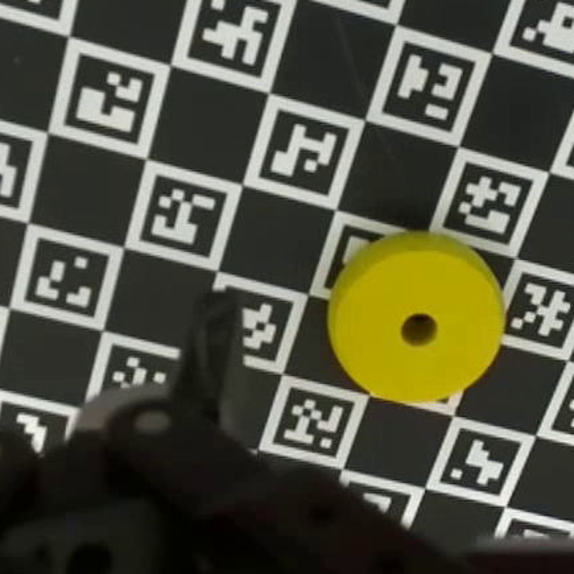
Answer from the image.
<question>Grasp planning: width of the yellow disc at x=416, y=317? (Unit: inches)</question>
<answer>About 1.4 in across.</answer>
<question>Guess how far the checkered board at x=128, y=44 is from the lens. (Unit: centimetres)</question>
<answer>Close to 18.9 cm.</answer>
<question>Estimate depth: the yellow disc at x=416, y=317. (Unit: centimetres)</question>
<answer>Roughly 20.9 cm from the viewpoint.</answer>
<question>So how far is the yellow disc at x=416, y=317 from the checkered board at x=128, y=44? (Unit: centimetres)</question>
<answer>roughly 8.3 cm</answer>
